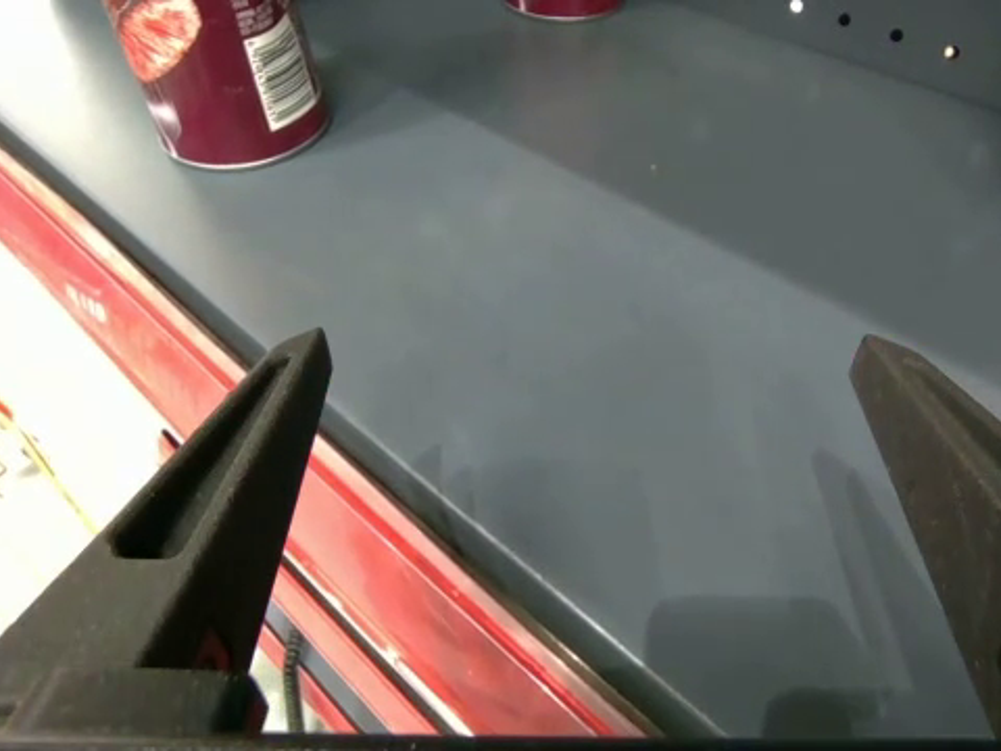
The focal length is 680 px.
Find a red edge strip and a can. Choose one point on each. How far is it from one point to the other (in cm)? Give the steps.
Red edge strip: pixel (455, 643), depth ≈ 16.4 cm
Can: pixel (220, 59), depth ≈ 22.6 cm
Gap across the image ≈ 19.1 cm
Depth gap = 22.6 − 16.4 = 6.2 cm
Distance = √(gap across the image² + depth gap²) = √(19.1² + 6.2²) = 20.1 cm
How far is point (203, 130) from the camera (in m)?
0.244
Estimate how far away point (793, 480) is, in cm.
17.4
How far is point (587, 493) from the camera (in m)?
0.171
